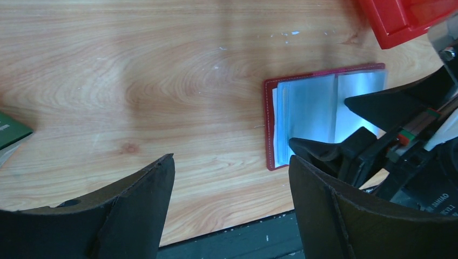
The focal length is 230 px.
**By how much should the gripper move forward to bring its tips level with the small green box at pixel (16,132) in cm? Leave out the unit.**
2.4

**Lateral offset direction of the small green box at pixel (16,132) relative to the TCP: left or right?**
left

